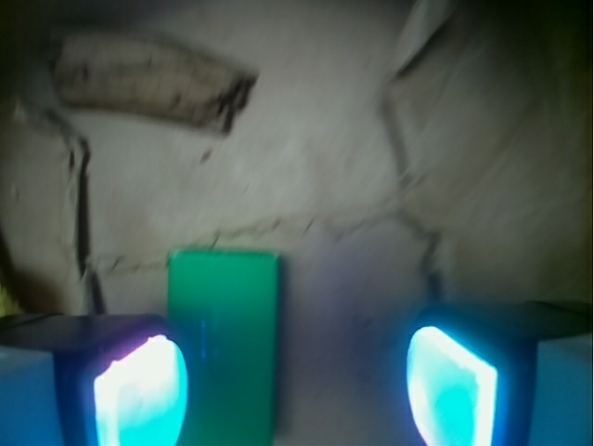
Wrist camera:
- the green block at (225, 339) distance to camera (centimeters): 8
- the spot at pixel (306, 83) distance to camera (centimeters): 9
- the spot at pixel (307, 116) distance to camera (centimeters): 9
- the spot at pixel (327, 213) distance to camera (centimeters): 9
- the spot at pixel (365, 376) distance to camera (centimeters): 9
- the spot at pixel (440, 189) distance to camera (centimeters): 9
